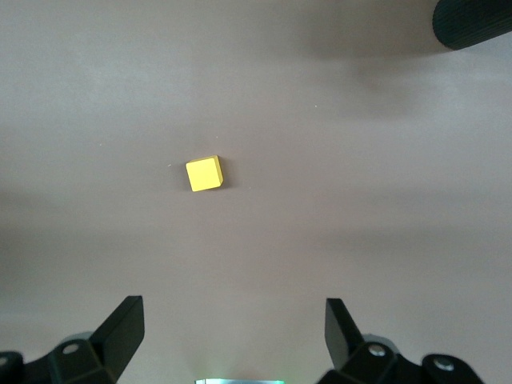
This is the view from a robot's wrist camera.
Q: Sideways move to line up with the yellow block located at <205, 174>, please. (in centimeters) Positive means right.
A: -7.5
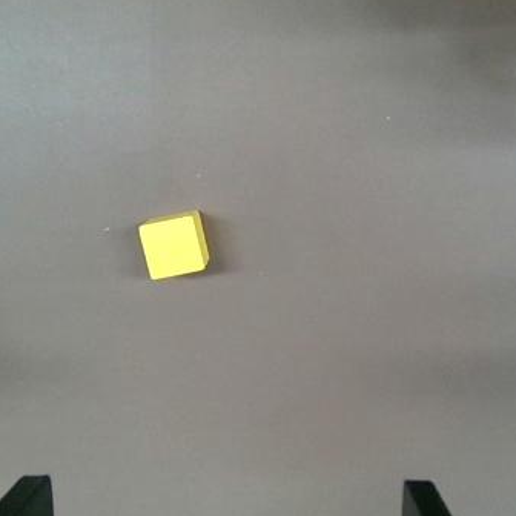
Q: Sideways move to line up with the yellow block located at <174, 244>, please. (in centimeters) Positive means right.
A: -7.3
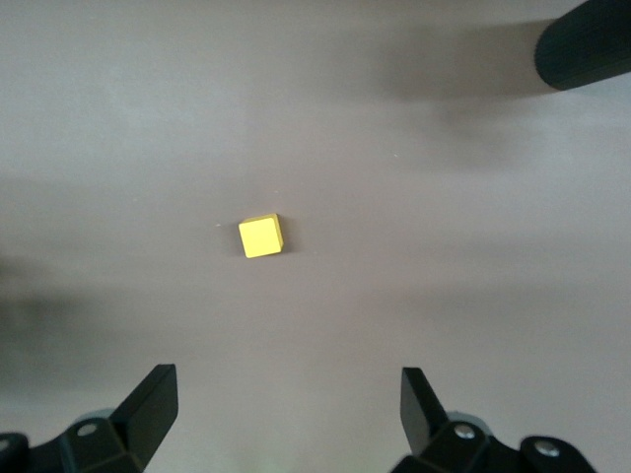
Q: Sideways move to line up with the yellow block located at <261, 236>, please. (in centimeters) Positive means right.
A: -6.5
